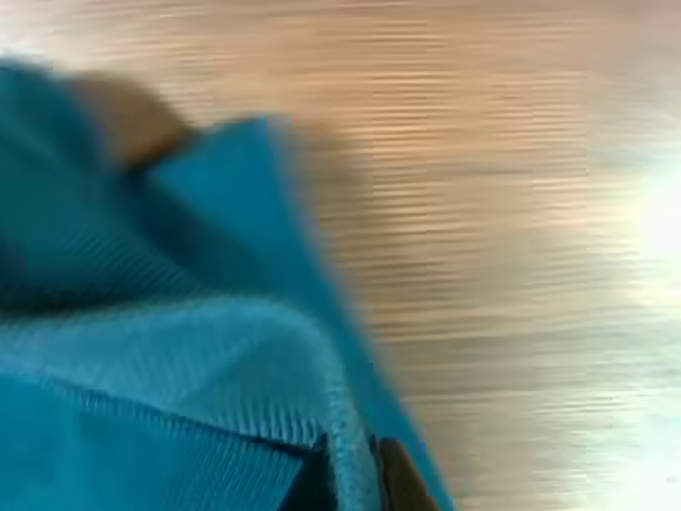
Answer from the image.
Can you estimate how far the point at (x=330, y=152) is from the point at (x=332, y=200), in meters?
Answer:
Looks like 0.015 m.
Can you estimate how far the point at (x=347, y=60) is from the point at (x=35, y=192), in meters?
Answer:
Looks like 0.102 m.
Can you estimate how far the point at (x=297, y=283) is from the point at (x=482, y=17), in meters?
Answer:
Looks like 0.099 m.
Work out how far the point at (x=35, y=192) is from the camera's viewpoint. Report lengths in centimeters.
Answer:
Its depth is about 16.6 cm.
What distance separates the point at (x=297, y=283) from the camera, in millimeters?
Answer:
It's roughly 171 mm from the lens.
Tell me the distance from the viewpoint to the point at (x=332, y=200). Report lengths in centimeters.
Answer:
Roughly 17.0 cm from the viewpoint.
